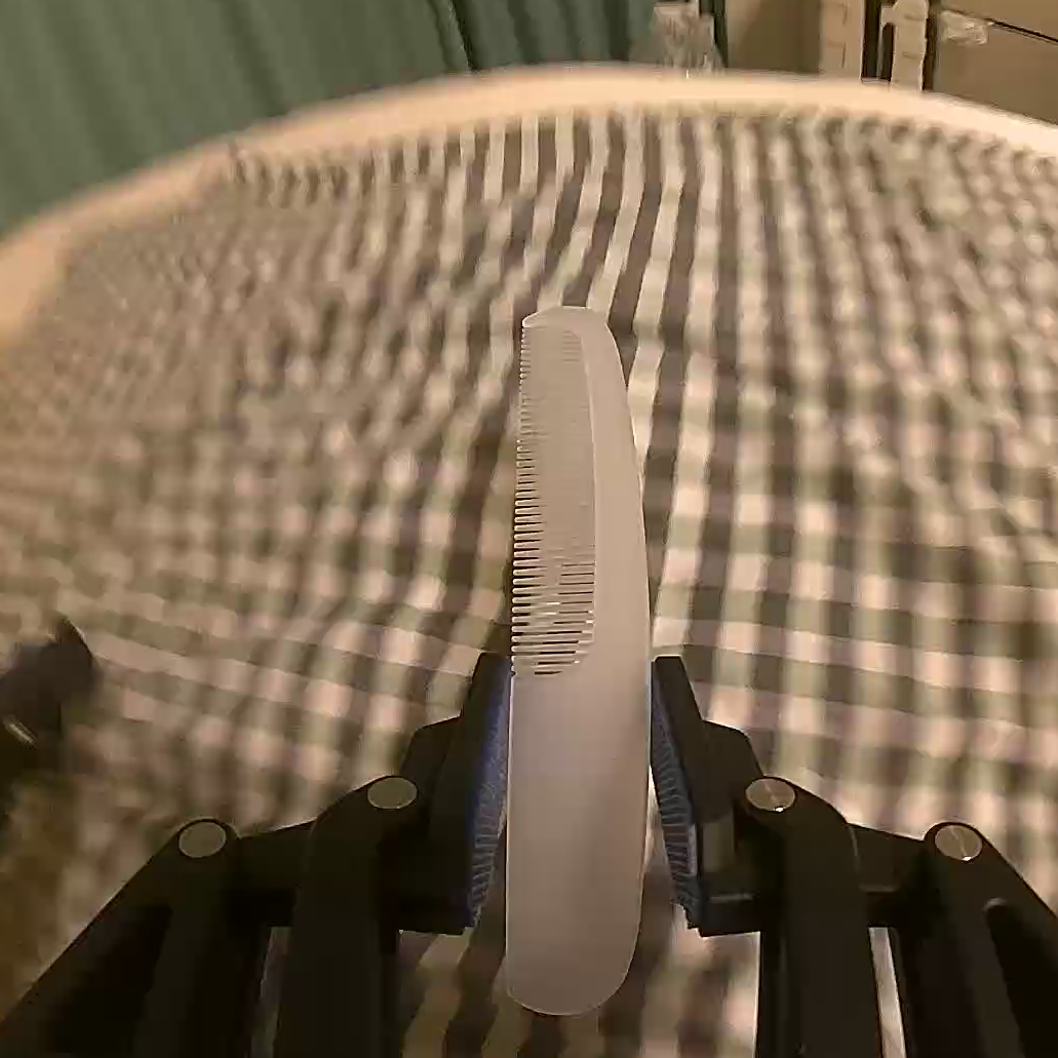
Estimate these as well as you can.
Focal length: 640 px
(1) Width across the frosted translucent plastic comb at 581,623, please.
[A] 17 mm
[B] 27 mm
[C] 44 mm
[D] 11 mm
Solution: B
